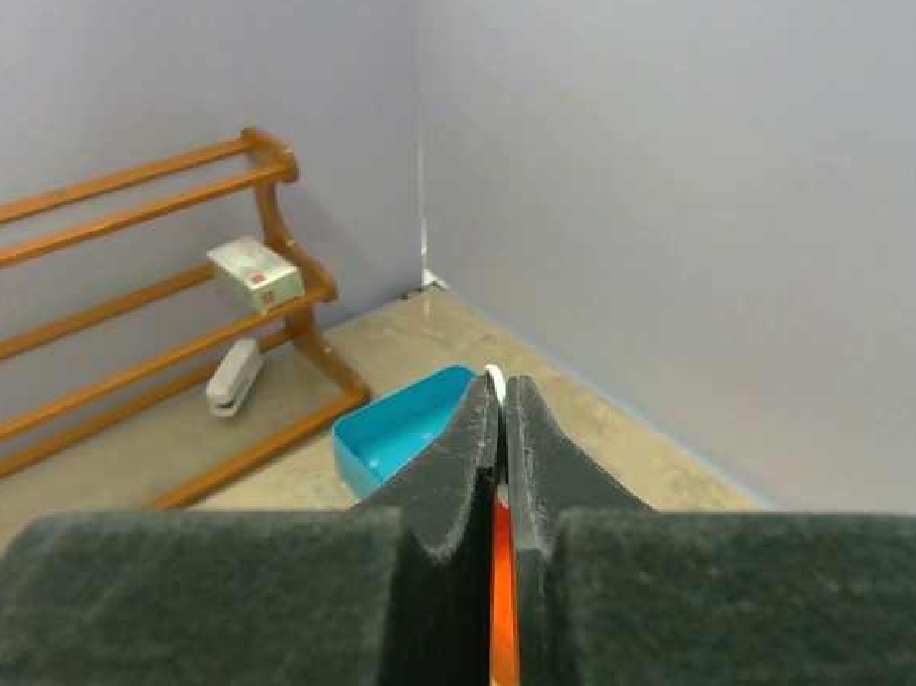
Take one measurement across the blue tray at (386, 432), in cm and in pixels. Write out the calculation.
Physical span ~ 19.5 cm
Opposite edges: (337, 469), (468, 370)
Span in pixels = sqrt((468 - 337)**2 + (469 - 370)**2) = 164 px
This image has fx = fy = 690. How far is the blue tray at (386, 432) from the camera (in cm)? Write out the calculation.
Depth = focal length * physical span / span in pixels = 690 * 19.5 / 164 = 82.0 cm
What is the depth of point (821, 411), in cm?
64.7
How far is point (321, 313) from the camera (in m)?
0.99
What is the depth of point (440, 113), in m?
0.91
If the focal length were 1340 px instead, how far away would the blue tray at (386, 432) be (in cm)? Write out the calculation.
Depth = focal length * physical span / span in pixels = 1340 * 19.5 / 164 = 159.3 cm
